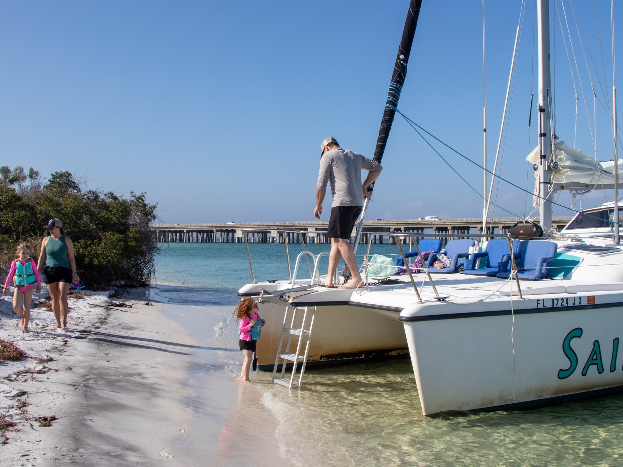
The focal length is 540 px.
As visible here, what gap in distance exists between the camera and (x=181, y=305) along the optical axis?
1304 cm

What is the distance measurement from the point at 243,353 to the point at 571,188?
5698mm

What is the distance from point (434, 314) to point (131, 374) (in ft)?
10.4

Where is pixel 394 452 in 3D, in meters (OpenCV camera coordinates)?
(0.65, 1.70, 4.16)

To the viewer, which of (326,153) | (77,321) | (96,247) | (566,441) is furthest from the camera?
(96,247)

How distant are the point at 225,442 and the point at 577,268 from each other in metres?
4.51

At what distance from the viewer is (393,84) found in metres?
6.25

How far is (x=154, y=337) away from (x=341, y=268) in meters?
2.99

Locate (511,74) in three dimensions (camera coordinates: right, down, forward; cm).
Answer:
(346, -275, 922)

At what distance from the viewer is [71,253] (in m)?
6.82

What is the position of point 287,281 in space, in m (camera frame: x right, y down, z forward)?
(-0.30, 0.60, 6.78)

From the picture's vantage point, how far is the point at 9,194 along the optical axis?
1240cm

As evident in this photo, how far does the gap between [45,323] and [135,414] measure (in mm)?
3709

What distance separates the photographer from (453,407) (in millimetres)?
4674

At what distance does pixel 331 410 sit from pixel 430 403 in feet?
3.43

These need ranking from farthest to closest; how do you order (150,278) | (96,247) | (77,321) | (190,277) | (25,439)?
(190,277) > (150,278) > (96,247) > (77,321) > (25,439)

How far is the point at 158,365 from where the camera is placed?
20.1 feet

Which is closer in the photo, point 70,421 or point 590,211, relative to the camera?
point 70,421

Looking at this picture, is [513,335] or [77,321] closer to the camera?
[513,335]

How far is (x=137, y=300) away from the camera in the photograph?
508 inches

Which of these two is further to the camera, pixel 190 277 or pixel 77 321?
pixel 190 277

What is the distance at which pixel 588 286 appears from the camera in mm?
5620

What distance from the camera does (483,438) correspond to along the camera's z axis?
445 centimetres
